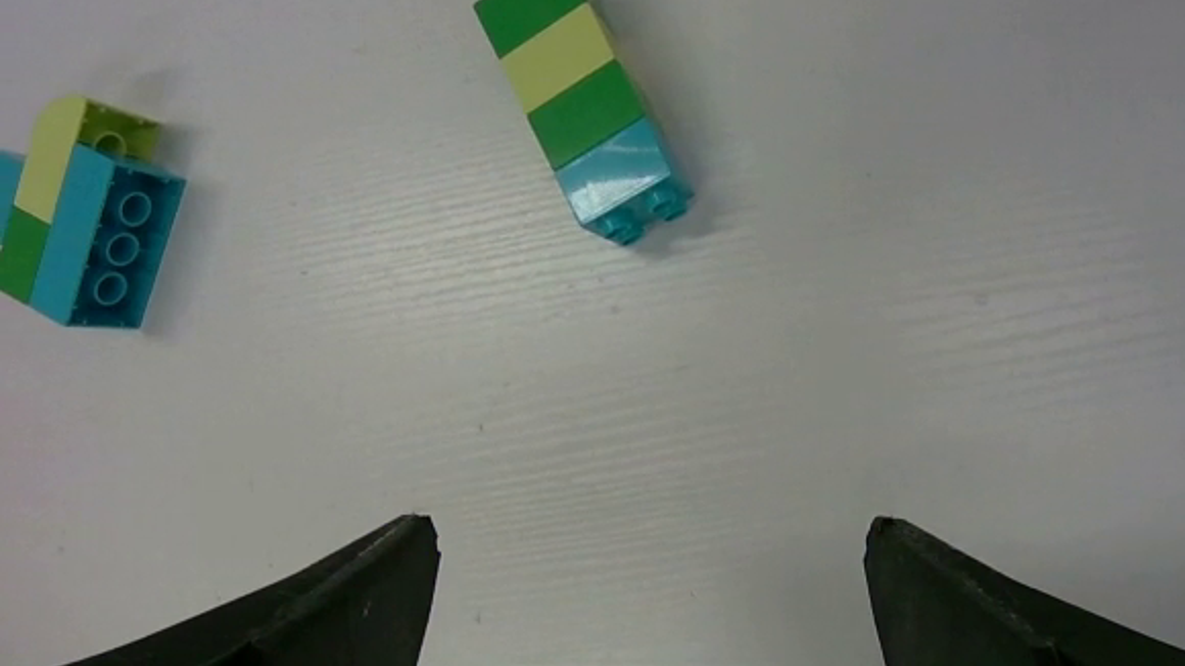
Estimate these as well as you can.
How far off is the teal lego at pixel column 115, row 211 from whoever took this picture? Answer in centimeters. approx. 28.7 cm
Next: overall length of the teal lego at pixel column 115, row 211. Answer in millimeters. approx. 64 mm
